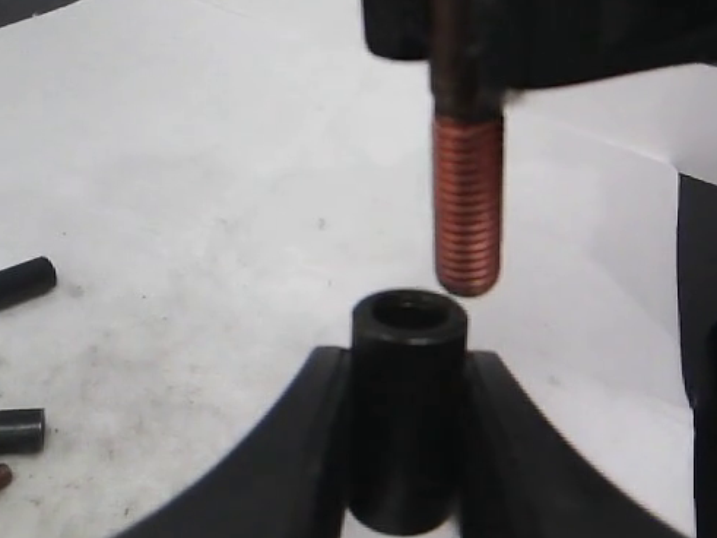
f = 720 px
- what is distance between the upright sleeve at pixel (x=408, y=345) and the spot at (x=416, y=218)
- Around 42.2 cm
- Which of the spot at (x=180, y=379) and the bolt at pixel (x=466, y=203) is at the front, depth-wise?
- The bolt at pixel (x=466, y=203)
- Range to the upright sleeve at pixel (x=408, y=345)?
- Around 10.2 cm
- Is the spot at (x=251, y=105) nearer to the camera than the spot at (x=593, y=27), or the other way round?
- The spot at (x=593, y=27)
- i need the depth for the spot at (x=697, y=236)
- Around 59.0 cm
